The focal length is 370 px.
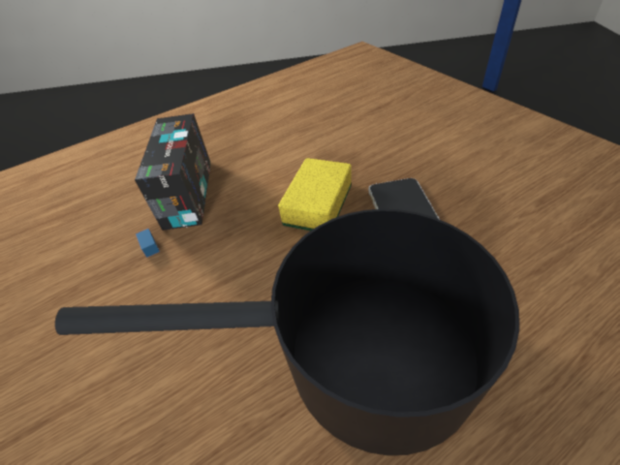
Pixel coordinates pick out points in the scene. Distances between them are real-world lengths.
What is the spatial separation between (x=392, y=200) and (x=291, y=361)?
0.332 meters

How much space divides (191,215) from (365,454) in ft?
1.241

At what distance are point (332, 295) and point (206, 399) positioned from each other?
175 millimetres

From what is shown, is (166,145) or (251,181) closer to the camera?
(166,145)

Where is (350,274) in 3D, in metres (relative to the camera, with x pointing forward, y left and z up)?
(0.445, -0.048, -0.051)

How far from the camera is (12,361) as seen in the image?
16.85 inches

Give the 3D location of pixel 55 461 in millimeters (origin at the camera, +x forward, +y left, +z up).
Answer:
(351, 240, -217)

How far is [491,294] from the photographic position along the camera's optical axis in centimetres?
33.5

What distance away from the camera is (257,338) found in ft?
1.376

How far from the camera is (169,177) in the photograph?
1.606ft

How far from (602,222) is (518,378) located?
0.269 meters

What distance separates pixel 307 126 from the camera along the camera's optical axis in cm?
72.2

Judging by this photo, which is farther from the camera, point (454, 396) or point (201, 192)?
point (201, 192)

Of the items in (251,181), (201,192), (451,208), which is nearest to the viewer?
(451,208)

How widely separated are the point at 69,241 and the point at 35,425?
0.272 meters

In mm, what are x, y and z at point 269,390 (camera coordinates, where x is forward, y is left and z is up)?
(378, 41, -161)

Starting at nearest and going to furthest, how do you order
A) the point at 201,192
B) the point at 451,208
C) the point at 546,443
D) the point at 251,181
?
the point at 546,443
the point at 451,208
the point at 201,192
the point at 251,181

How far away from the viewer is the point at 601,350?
375mm

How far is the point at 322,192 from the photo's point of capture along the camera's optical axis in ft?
1.708

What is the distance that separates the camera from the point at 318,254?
0.392m

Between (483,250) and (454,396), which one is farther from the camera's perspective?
(454,396)

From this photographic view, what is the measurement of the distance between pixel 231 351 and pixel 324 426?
13.1 cm

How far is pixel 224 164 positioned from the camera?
661mm
